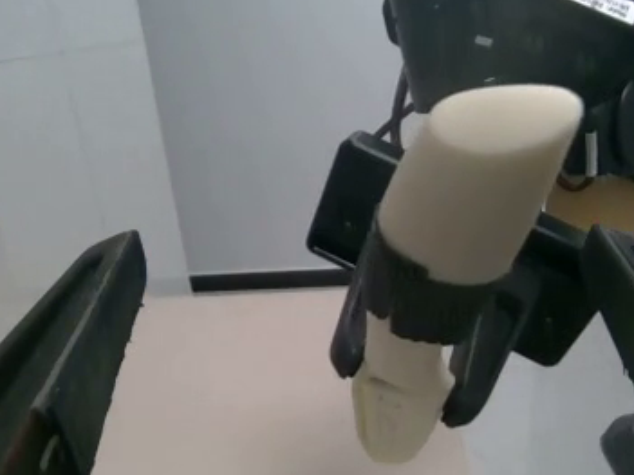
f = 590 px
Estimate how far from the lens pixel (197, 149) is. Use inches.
It's about 75.1 in away.

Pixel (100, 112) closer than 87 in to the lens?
yep

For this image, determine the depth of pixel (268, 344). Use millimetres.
Looks like 843 mm.

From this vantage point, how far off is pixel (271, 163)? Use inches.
Looks like 77.8 in.

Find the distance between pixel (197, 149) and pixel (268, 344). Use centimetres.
My estimate is 119.1 cm.

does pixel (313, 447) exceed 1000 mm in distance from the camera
nope

